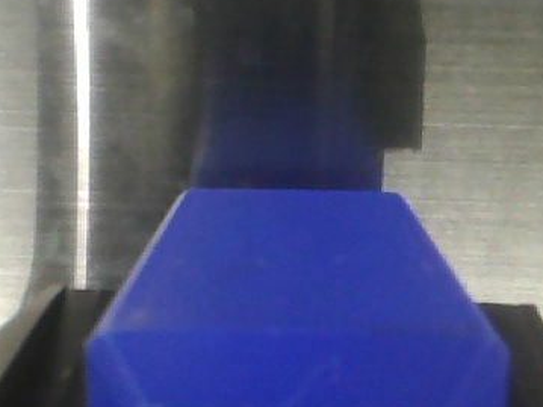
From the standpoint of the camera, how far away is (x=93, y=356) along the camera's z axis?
7.6 centimetres

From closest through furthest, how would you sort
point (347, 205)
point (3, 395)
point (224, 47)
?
1. point (3, 395)
2. point (347, 205)
3. point (224, 47)

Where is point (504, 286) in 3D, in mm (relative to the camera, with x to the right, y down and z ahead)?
(51, 18, 165)

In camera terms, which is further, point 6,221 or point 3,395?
point 6,221

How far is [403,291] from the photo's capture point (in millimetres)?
88

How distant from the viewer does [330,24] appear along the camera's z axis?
151 mm

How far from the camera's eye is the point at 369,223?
0.392 feet

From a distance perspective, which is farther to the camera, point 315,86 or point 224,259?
point 315,86

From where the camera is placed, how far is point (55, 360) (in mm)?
95

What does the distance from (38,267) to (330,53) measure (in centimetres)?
7.8

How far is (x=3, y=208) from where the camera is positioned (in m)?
0.161

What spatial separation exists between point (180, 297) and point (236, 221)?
35 mm

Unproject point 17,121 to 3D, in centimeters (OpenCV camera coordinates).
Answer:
(-5.3, -1.7, 15.7)

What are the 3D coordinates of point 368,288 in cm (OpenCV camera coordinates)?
(1.1, 1.0, 8.9)

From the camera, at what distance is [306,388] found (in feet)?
0.241

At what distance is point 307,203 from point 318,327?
57 millimetres

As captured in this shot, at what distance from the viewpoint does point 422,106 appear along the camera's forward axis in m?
0.156

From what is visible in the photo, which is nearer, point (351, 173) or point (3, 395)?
point (3, 395)

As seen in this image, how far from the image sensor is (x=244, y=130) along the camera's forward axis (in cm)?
15.7

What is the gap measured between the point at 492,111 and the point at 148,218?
7.6 centimetres

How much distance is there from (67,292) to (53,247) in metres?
0.057

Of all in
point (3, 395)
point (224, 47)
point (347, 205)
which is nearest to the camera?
point (3, 395)

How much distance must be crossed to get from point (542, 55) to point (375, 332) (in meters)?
0.098
